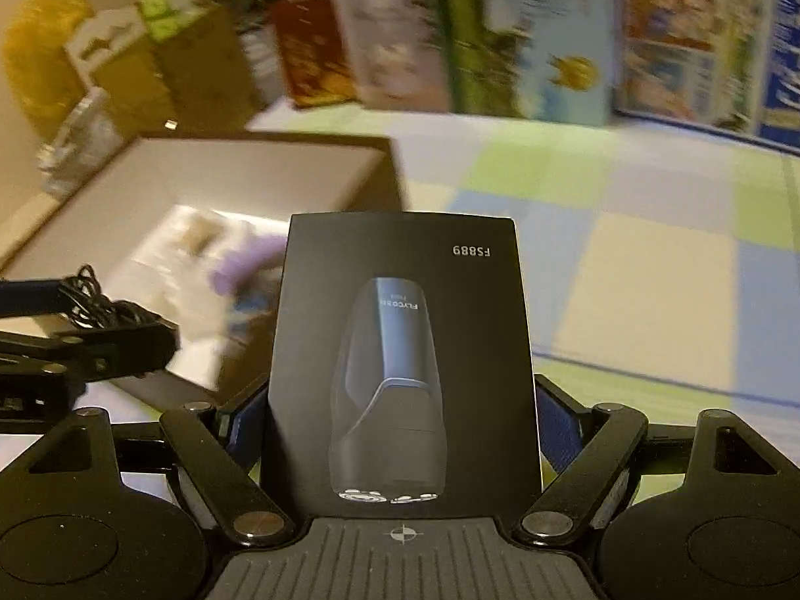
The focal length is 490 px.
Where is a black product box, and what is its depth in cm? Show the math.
Location: (401, 389)
Edge pixels: (272, 361), (532, 373)
Size in the image = sqrt((532 - 272)**2 + (373 - 361)**2) = 260 px
Actual size ~ 6.9 cm
Depth = focal length * actual size / size in the image = 490 * 6.9 / 260 = 13.0 cm
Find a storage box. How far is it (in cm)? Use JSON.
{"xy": [387, 6], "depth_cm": 54.0}
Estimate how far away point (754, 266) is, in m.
0.37
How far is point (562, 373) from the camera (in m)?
0.34
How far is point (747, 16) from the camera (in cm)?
38.8
